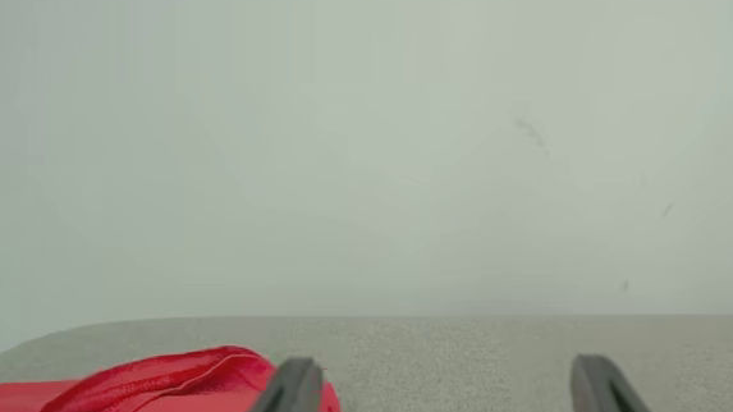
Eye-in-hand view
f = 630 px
If I'm looking through this camera, how far away is the surface at [717, 338]?
[1] 73.4 cm
[2] 39.7 cm
[3] 11.6 cm
[4] 21.4 cm
2
Measure the straight-line distance from the surface at [92, 221] to the surface at [302, 145].
[1] 24.0 cm
[2] 14.1 cm
1
Say which is nearer to the lens: the surface at [505, 310] or the surface at [706, 344].
[1] the surface at [706, 344]
[2] the surface at [505, 310]
1
How distant is the surface at [505, 310] from the surface at [401, 4]?
[1] 23.4 cm
[2] 33.6 cm
2
How far off is the surface at [401, 4] from whoever took this picture?
[1] 36.7 cm
[2] 62.3 cm
2
How far does the surface at [114, 55] lie from the point of view of this shot?
[1] 64.9 cm
[2] 105.0 cm
[3] 169.8 cm
1
Work out how far the surface at [92, 221] is from the camera's viewpoint.
[1] 70.1 cm
[2] 34.5 cm
[3] 142.4 cm
1
camera to the surface at [302, 145] distance pls
[1] 44.5 cm
[2] 66.5 cm
2
